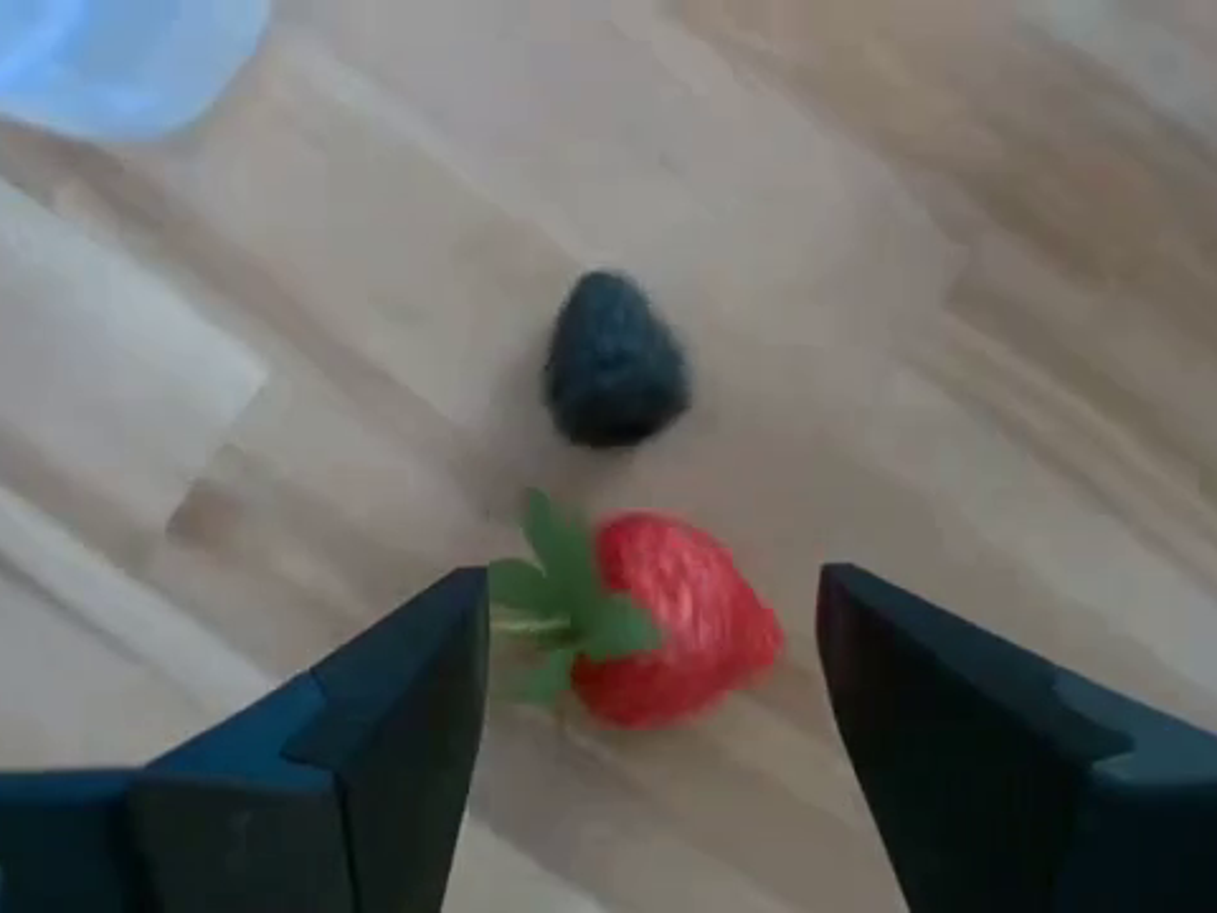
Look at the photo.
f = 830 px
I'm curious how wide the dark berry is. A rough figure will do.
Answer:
Roughly 2 cm
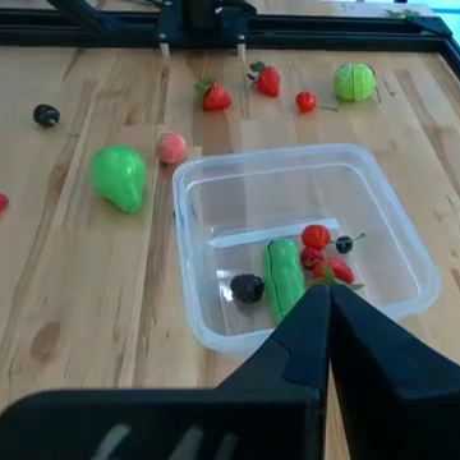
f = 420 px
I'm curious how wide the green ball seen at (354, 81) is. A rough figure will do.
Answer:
Roughly 5 cm
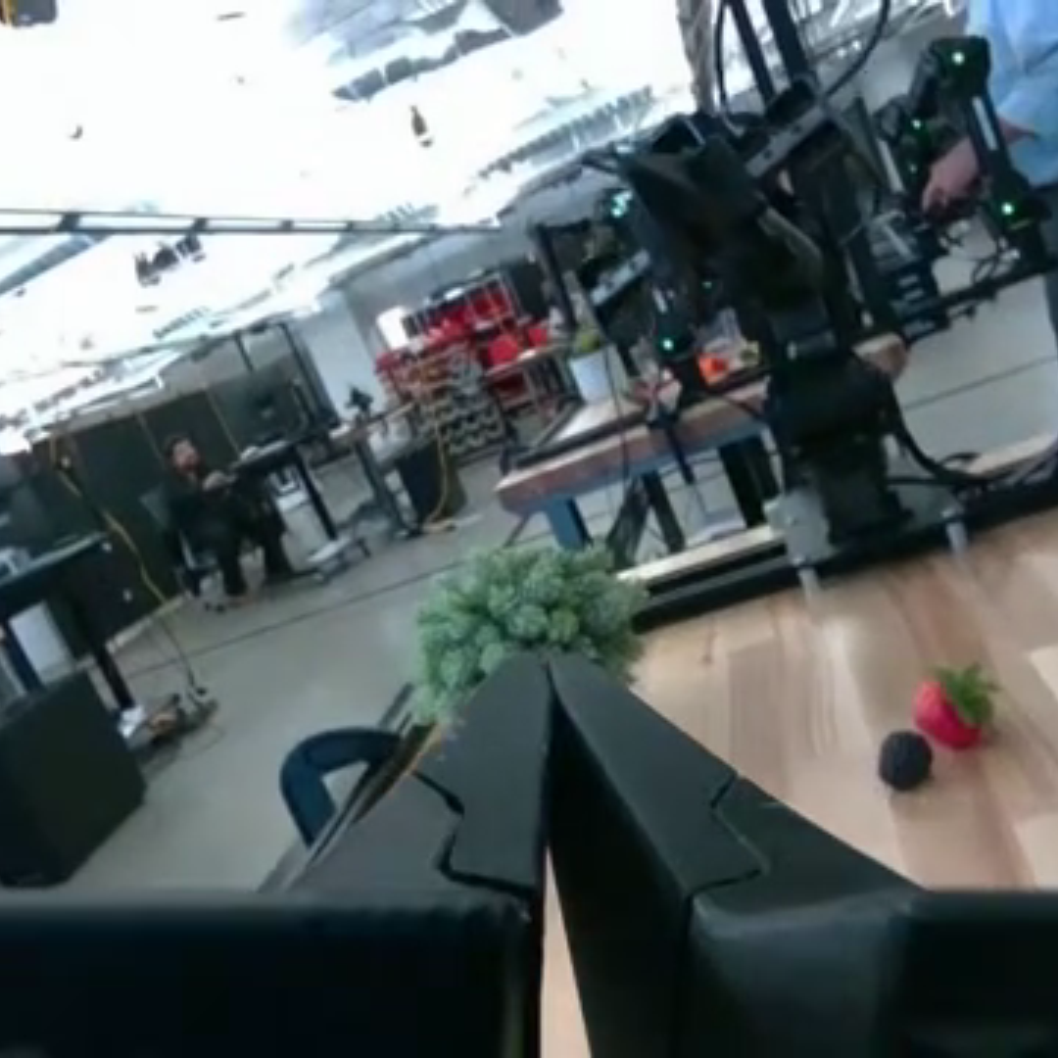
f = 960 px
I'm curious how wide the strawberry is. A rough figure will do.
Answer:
Roughly 4 cm
